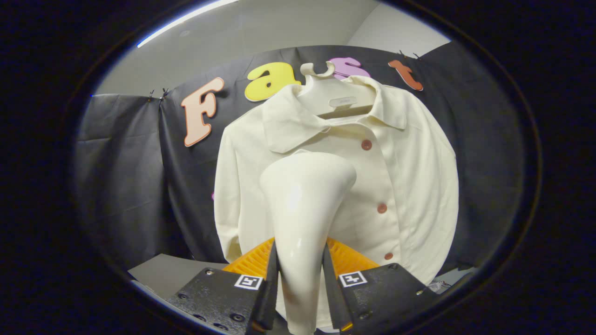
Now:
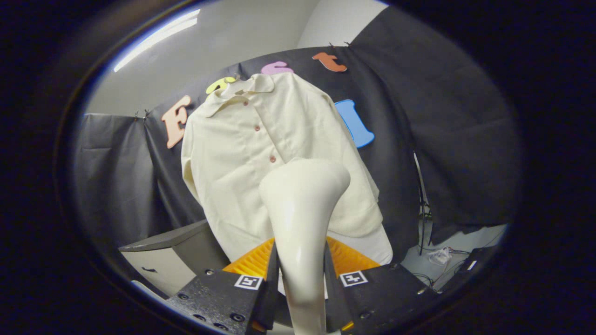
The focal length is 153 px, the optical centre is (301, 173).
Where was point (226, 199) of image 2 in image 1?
hidden
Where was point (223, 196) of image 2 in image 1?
hidden
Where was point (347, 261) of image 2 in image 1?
on the gripper
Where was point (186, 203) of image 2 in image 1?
[203, 216]
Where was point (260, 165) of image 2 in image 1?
hidden
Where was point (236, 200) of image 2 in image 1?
hidden
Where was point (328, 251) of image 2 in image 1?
on the gripper
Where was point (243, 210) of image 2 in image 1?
hidden
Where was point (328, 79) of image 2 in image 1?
hidden
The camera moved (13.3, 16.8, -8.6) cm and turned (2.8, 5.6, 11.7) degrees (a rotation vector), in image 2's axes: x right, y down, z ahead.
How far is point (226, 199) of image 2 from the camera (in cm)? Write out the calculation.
Match in image 1: hidden, so can't triangulate
Depth by eye ≈ 30.1 cm
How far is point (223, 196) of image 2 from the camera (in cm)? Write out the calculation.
Match in image 1: hidden, so can't triangulate
Depth by eye ≈ 30.2 cm
